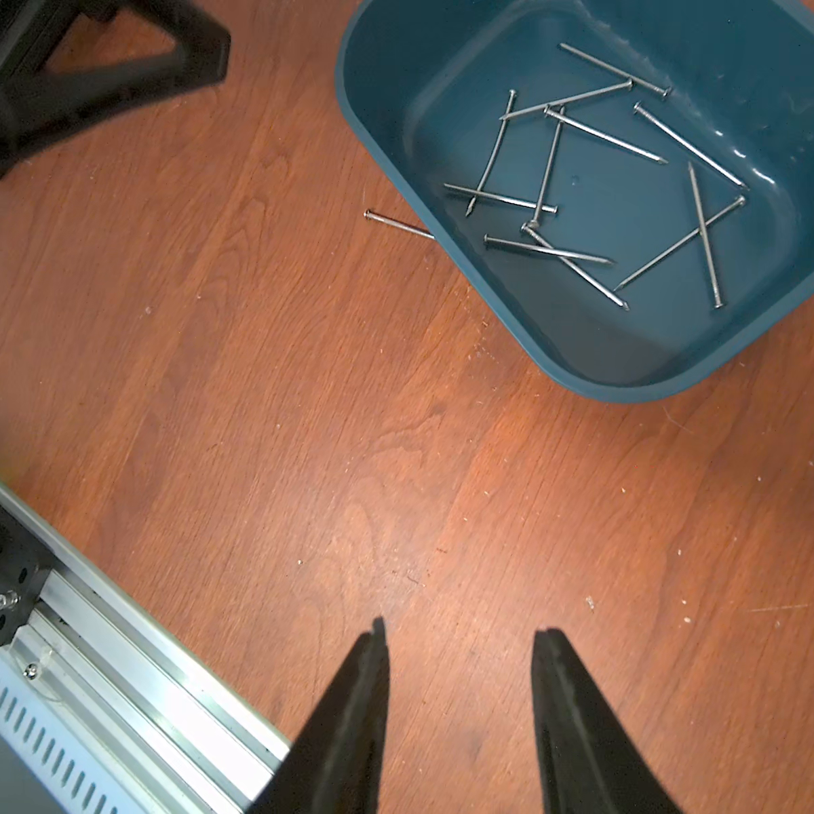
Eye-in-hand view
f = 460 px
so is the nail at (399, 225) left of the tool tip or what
Yes
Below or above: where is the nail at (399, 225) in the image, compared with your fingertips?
Above
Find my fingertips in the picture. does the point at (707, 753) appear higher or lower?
Lower
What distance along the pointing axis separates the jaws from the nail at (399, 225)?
Approximately 236 millimetres
